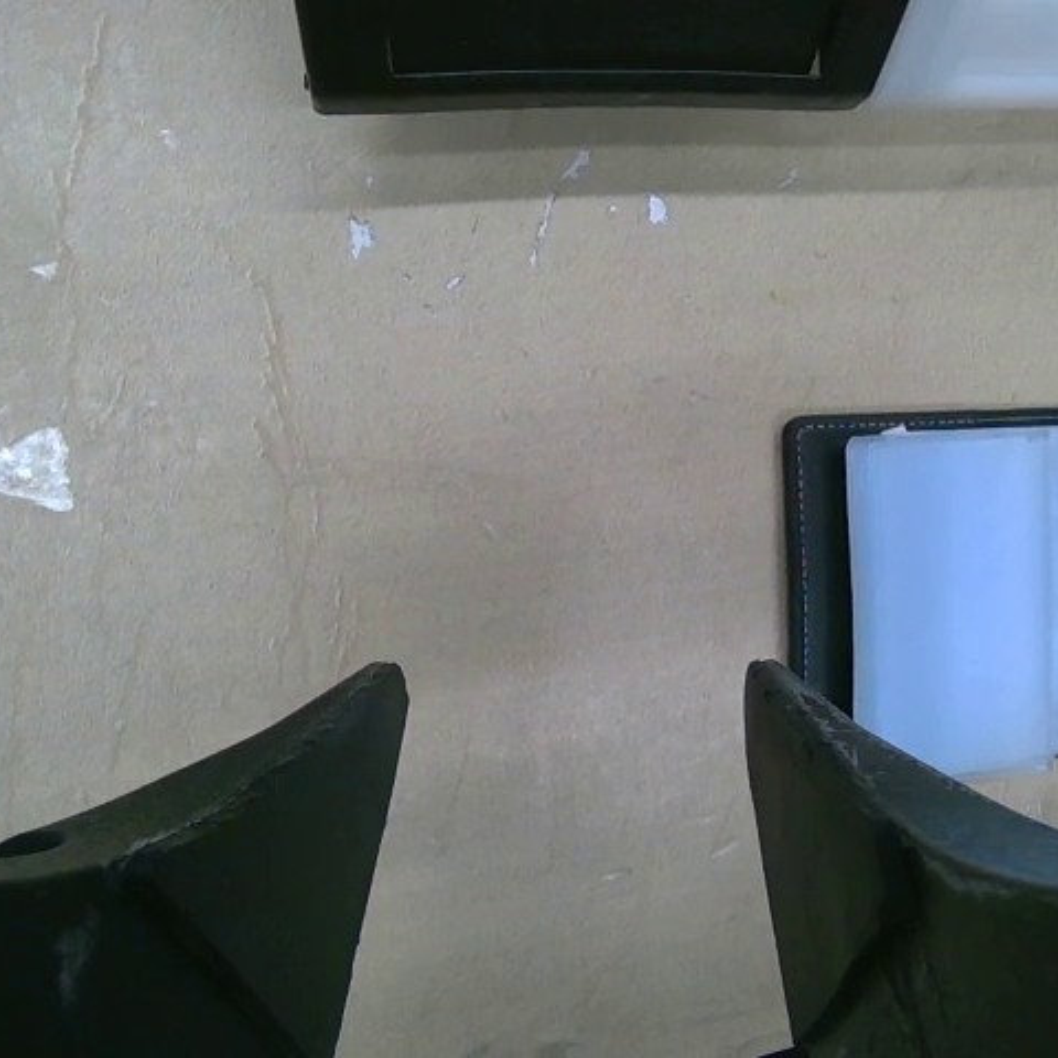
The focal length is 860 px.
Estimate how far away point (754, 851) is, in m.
0.232
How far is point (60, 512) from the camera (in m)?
0.181
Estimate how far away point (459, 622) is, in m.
0.206
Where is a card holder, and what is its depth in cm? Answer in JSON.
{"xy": [1021, 585], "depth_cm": 23.6}
